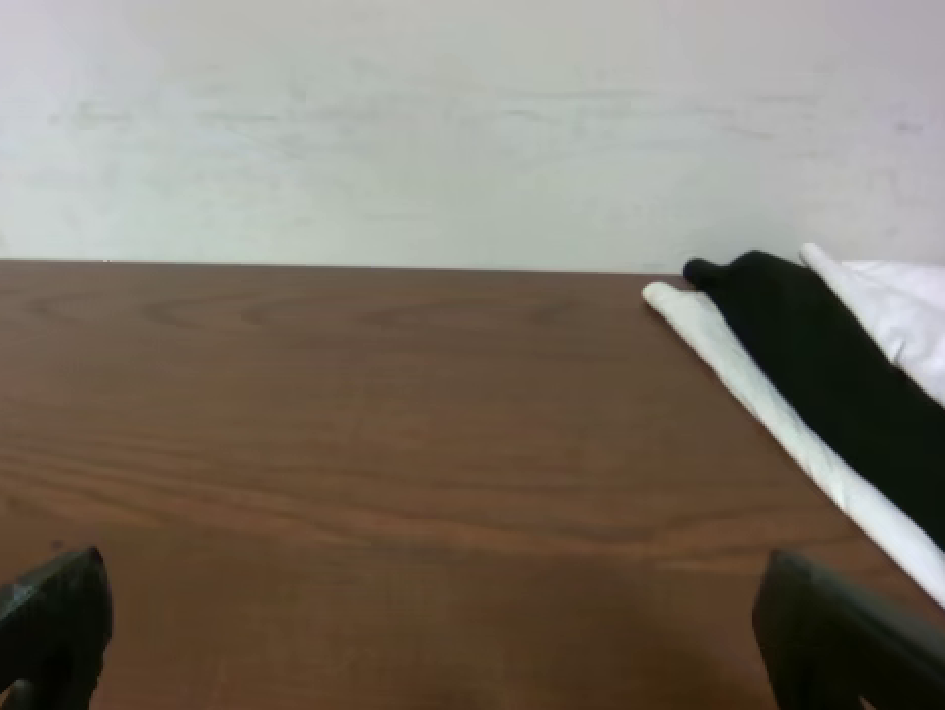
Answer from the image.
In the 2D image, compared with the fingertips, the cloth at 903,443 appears higher.
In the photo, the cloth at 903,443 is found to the right of the gripper.
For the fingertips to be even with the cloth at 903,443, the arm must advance 23.5 centimetres.
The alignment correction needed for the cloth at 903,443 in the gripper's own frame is 25.6 centimetres to the right and 11.6 centimetres down.
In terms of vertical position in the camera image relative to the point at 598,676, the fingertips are further up.
